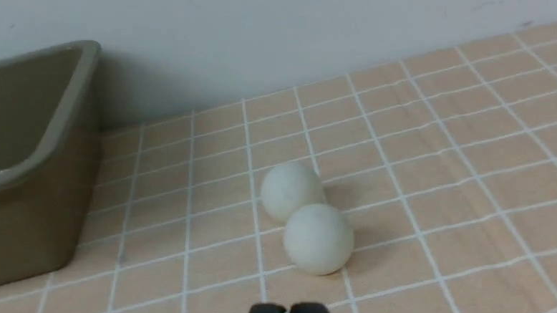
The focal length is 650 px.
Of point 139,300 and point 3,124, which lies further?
point 3,124

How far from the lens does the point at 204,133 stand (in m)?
0.555

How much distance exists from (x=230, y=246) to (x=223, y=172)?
0.093 meters

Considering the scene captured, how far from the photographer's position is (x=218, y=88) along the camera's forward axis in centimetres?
59.7

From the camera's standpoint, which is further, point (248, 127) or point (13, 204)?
point (248, 127)

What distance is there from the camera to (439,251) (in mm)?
363

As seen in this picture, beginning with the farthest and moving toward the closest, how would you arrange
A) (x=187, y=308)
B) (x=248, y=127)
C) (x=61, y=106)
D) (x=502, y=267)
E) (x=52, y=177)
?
(x=248, y=127)
(x=61, y=106)
(x=52, y=177)
(x=187, y=308)
(x=502, y=267)

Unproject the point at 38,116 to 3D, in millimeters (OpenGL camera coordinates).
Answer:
(-209, 35, -566)

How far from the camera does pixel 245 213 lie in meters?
0.440

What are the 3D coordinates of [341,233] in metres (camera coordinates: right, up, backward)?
(0.035, -0.043, -0.355)

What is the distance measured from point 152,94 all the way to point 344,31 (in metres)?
0.182

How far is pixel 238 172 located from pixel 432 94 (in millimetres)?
165

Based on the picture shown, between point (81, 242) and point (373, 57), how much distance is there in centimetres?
30.0

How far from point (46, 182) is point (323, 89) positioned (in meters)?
0.263

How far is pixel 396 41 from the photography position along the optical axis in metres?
0.580

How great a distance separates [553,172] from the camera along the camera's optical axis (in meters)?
0.399

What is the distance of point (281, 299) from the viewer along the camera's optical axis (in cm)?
36.1

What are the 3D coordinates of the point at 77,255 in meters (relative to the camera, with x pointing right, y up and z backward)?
(-0.140, -0.069, -0.447)

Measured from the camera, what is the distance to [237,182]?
476mm

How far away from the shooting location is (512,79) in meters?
0.506

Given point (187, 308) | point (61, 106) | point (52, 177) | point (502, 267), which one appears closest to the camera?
point (502, 267)

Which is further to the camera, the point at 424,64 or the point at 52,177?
the point at 424,64

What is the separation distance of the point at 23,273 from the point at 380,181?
24.7cm
